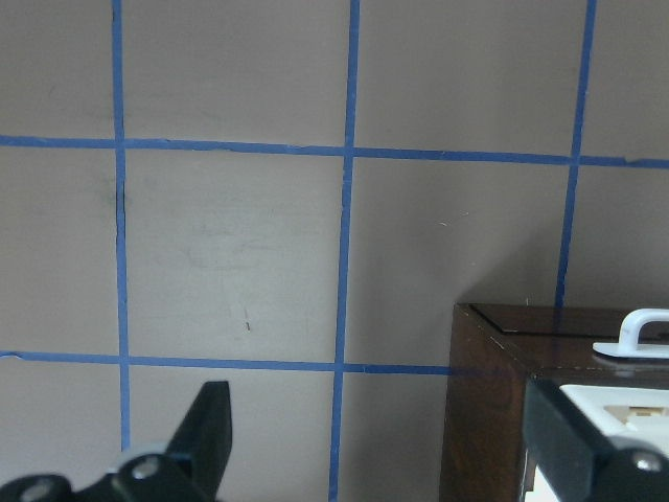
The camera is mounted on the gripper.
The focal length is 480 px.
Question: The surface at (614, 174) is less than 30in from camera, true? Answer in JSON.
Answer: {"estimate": true}

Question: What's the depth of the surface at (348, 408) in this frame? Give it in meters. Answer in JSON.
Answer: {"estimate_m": 0.542}

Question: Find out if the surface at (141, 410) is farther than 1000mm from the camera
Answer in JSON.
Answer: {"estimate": false}

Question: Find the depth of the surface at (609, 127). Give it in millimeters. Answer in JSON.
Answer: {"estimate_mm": 516}

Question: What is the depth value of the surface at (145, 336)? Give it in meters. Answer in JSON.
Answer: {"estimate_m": 0.534}

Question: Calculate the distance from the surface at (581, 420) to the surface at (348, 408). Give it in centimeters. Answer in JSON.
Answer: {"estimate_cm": 45.5}

